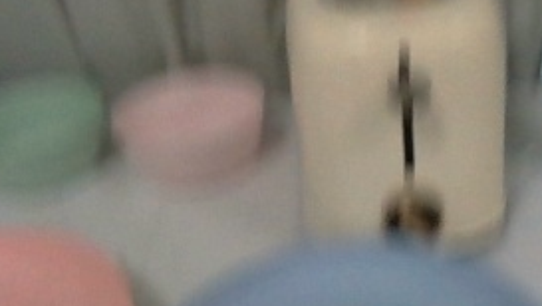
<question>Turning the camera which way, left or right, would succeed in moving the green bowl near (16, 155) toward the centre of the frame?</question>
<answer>left</answer>
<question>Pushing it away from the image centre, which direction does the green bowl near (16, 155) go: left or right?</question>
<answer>left</answer>
